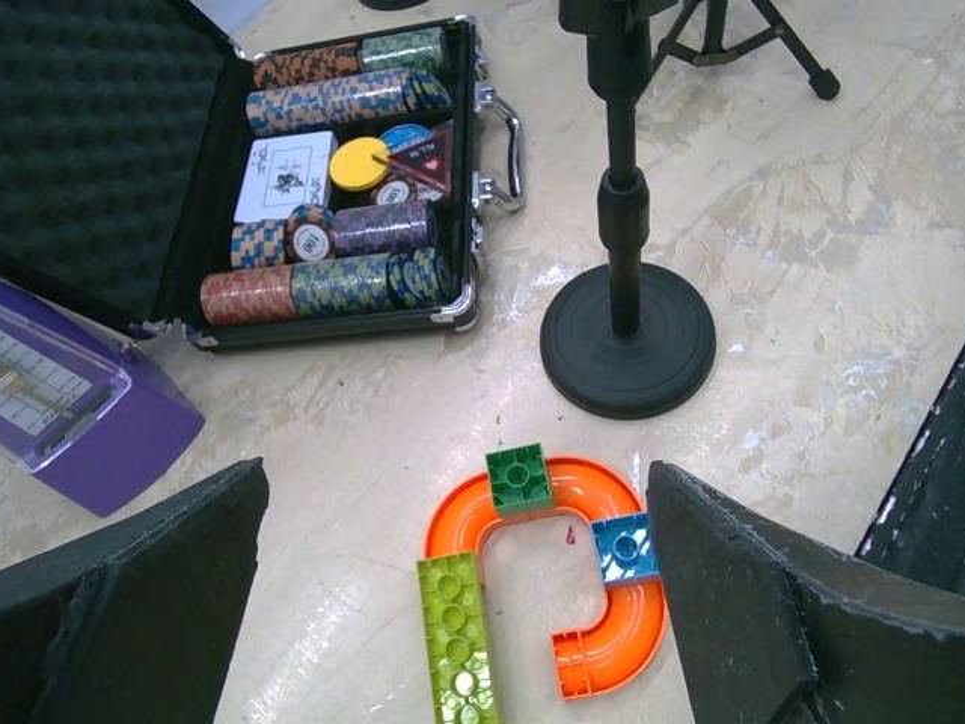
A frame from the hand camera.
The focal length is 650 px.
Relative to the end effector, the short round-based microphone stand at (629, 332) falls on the right.
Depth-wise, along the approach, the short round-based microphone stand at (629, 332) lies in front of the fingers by 20.2 cm.
